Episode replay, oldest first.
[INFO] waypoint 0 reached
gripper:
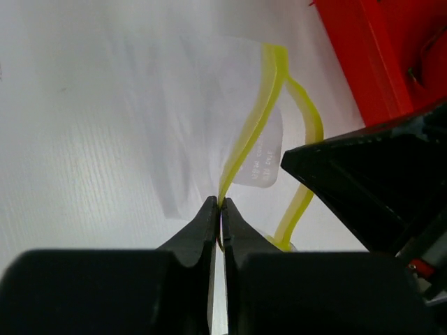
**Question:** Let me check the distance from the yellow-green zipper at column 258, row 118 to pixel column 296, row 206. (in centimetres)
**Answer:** 11.0 centimeters.

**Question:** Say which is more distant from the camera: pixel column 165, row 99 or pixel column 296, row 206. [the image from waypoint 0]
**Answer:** Pixel column 296, row 206.

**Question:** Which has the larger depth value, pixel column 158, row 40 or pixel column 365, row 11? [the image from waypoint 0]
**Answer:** Pixel column 158, row 40.

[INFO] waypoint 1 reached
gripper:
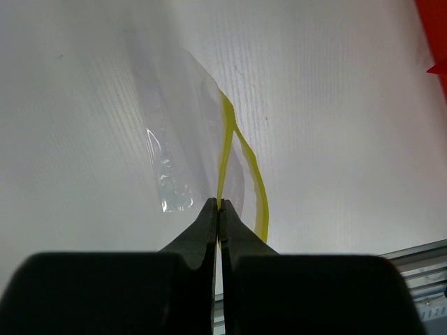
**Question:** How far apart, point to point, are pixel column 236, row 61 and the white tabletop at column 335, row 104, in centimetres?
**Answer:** 10.1 centimeters.

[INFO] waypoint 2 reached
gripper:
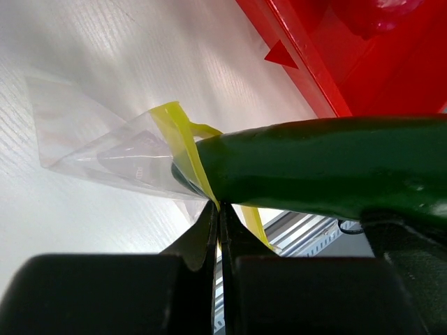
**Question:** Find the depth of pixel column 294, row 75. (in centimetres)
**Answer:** 27.3 centimeters.

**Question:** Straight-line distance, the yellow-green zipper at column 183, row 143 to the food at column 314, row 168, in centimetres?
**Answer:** 7.0 centimeters.

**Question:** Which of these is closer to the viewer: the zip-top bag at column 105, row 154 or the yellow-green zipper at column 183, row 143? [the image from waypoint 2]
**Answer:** The yellow-green zipper.

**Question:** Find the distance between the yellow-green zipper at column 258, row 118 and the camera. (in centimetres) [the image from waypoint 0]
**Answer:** 28.1 centimeters.

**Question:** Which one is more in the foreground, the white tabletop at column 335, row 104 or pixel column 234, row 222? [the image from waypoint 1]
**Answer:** Pixel column 234, row 222.

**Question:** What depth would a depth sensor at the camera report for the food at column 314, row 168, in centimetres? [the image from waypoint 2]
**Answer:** 9.7 centimeters.

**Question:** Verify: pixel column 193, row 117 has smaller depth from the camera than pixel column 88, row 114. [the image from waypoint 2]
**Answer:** No.

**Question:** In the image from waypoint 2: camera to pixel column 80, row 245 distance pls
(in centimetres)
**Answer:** 25.7 centimeters.

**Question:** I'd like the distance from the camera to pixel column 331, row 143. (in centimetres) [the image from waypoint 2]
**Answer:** 9.5 centimeters.

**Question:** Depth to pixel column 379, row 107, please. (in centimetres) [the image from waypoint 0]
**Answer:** 26.6 centimeters.

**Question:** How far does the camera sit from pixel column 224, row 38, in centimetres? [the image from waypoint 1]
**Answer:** 21.2 centimeters.

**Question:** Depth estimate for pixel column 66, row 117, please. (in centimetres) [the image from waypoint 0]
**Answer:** 23.9 centimeters.

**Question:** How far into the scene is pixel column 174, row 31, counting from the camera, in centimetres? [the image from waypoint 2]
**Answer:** 21.2 centimeters.

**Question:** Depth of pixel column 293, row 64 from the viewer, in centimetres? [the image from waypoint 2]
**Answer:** 22.2 centimeters.

